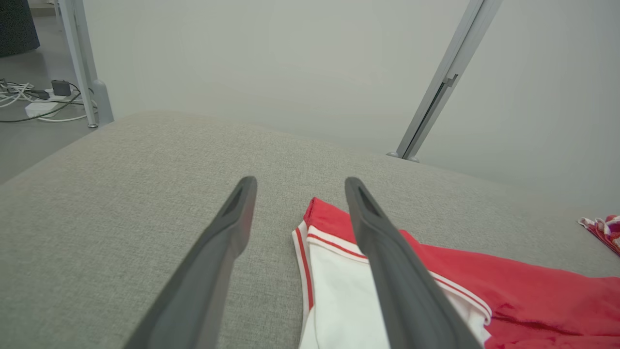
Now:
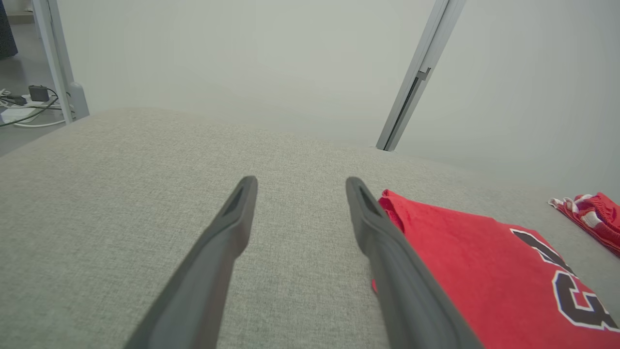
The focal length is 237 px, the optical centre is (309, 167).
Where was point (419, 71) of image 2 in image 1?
[446, 77]
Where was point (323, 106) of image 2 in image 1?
[344, 110]
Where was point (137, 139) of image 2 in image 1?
[169, 149]
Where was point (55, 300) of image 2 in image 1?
[106, 327]
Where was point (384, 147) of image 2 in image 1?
[404, 154]
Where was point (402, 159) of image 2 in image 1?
[430, 172]
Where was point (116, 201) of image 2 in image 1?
[156, 218]
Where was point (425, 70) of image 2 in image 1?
[451, 76]
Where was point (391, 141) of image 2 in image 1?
[411, 148]
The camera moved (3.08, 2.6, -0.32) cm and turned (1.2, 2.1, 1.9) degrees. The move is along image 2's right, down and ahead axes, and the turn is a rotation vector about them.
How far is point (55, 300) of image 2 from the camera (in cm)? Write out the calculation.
Match in image 1: (106, 327)
Lens distortion: too large to triangulate
Depth by eye: about 14.3 cm
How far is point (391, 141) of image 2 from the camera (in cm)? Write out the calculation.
Match in image 1: (411, 148)
Lens distortion: small
With the camera's turn undone = (411, 148) rotated by (-1.2, -2.1, -1.9) degrees = (400, 150)
Parallax in x = 400 - 391 = 9 px, too small to triangulate
Depth by eye: about 77.6 cm
